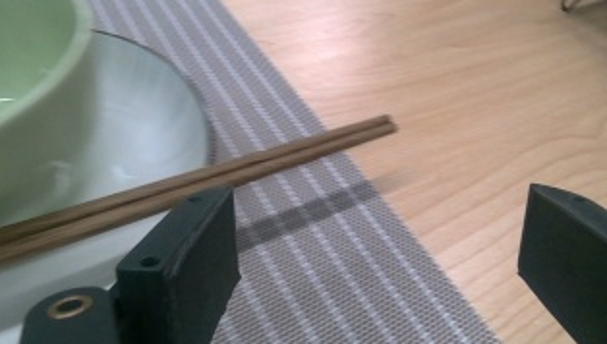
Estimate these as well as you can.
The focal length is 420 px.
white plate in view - yes
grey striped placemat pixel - <341, 294>
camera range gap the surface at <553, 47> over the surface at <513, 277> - 12 centimeters
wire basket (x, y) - wire basket not found
